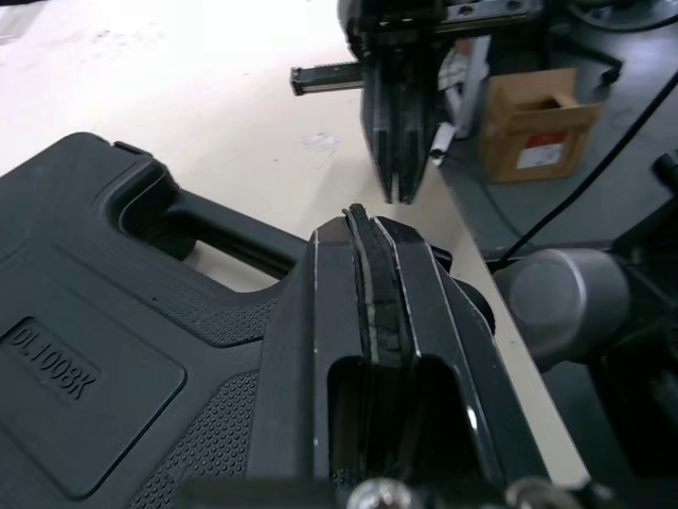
Q1. Find the real distance, not the image one, between the case lid at (95, 351) and point (66, 433). No need to be exact.
A1. That's roughly 27 mm.

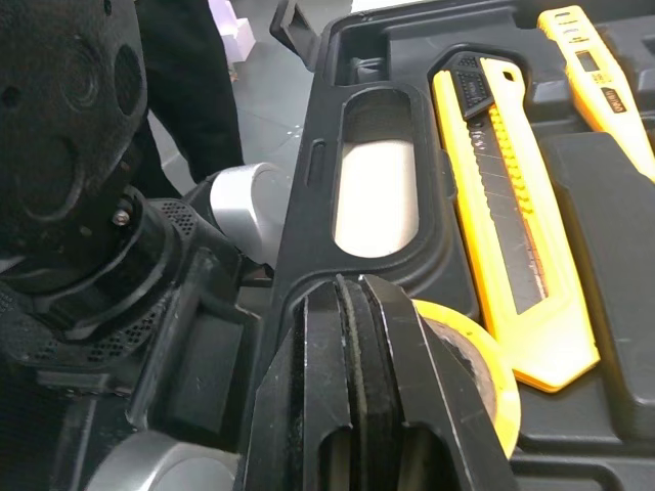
Q2. Find the real distance, not the image one, between the yellow tape roll at (482, 368) and point (331, 36). No need to be exact.
A2. That's roughly 170 mm.

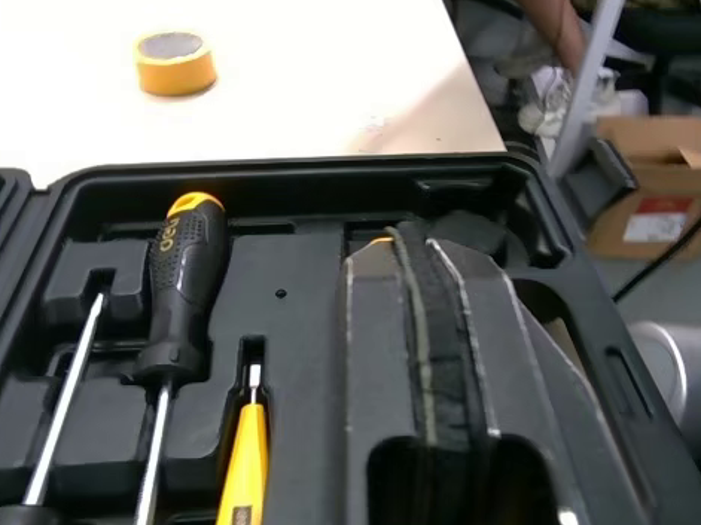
Q3. Find the real distance, not the image one, between point (505, 283) and the yellow tester pen at (235, 509). No need to be exact.
A3. That's roughly 103 mm.

